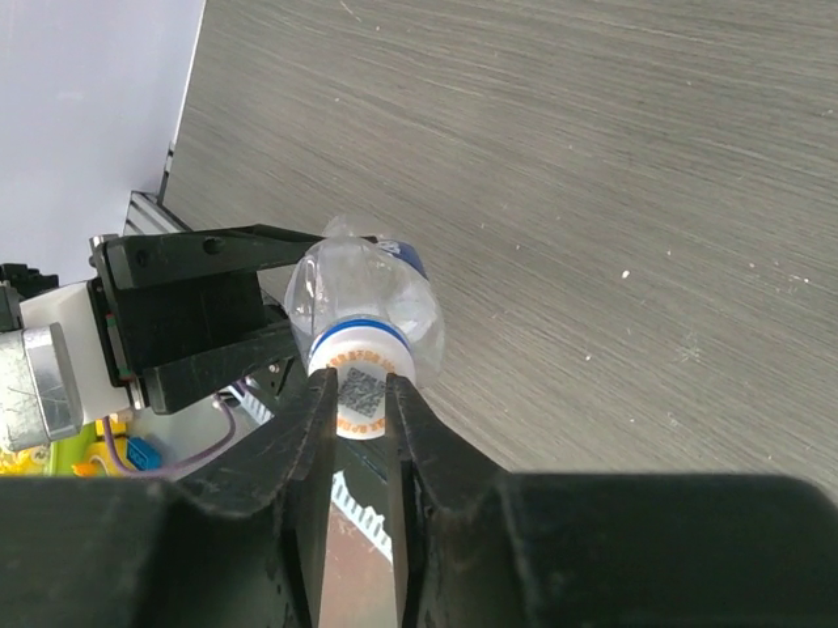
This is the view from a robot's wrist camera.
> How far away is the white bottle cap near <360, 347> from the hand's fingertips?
11 mm
